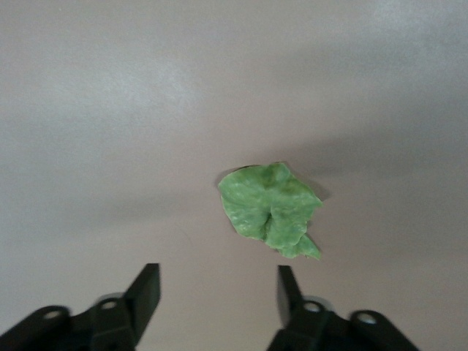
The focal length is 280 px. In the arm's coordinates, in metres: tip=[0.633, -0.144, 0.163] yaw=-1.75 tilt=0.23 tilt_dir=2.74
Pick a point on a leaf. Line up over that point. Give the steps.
Leaf: pixel (272, 208)
Where the gripper would land: (233, 194)
Gap right in the image: about 0.042 m
Gap up in the image: about -0.017 m
Image right, in the arm's axes = (cos(yaw), sin(yaw)) = (cos(-1.75), sin(-1.75)) = (-0.178, -0.984)
Image up, in the arm's axes = (-sin(yaw), cos(yaw)) = (0.984, -0.178)
Move = gap right * image right + gap up * image up = 0.042 * (-0.178, -0.984) + (-0.017) * (0.984, -0.178) = (-0.024, -0.038) m
Goal = tip + move = (0.633, -0.144) + (-0.024, -0.038) = (0.609, -0.182) m
Length of the move = sqrt((-0.024)^2 + (-0.038)^2) = 0.045 m
Lined up before the move (within 0.02 m)? 0.045 >= 0.02, so no
